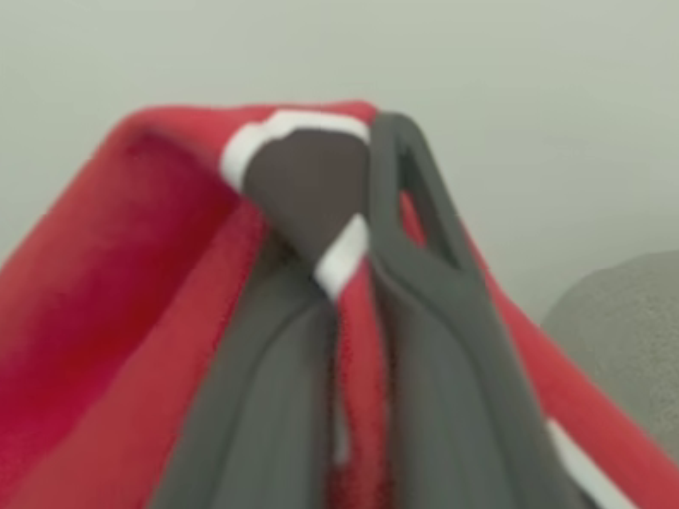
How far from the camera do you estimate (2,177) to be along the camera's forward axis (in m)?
0.624

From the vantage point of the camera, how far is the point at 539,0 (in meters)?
0.529

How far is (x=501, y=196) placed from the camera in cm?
60.4

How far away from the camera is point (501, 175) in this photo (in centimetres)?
59.6

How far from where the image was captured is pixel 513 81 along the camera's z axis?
559 mm

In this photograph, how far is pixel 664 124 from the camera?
56.7cm

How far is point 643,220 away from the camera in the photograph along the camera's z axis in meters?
0.606

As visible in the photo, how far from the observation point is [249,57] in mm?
563
